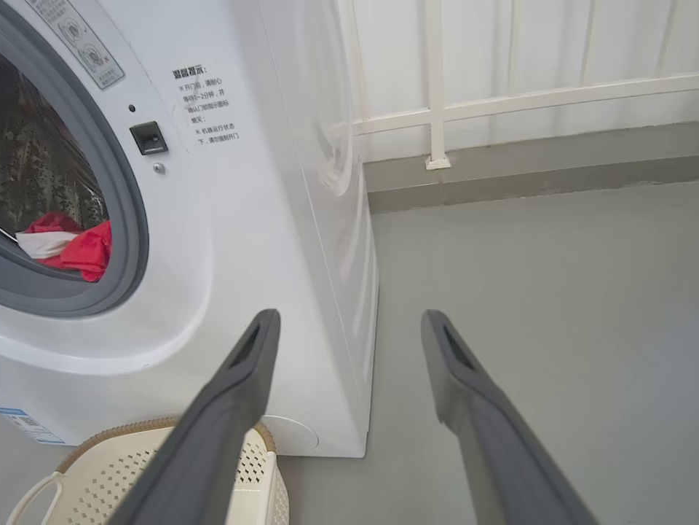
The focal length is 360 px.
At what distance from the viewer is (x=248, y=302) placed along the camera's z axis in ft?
1.090

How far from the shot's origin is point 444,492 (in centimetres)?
45.6

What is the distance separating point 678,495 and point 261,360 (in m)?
0.591

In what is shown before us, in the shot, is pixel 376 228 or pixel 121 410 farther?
pixel 376 228

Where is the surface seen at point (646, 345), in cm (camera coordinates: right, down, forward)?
(49.6, 13.9, 59.1)

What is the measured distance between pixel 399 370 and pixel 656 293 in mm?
516

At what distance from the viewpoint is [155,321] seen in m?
0.387

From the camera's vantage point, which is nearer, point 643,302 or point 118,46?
point 118,46

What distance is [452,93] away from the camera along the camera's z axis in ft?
3.742

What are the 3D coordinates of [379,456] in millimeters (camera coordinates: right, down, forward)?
(44, 288, 510)

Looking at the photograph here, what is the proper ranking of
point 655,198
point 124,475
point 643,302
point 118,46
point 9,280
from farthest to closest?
1. point 655,198
2. point 643,302
3. point 124,475
4. point 9,280
5. point 118,46

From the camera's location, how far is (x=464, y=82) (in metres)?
1.120

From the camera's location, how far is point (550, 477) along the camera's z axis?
5.9cm

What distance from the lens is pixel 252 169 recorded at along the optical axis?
0.849ft

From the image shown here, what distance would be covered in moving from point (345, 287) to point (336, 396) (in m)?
0.130

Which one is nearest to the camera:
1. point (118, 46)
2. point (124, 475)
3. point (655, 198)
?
point (118, 46)

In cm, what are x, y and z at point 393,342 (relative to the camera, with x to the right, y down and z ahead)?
(8.5, 15.8, 69.5)

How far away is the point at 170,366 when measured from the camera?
15.79 inches

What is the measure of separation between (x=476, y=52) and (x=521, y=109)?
213 millimetres

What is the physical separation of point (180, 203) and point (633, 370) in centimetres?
68.3

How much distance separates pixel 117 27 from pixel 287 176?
133 millimetres

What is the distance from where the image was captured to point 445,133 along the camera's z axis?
4.104 ft

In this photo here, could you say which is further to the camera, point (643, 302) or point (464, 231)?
point (464, 231)
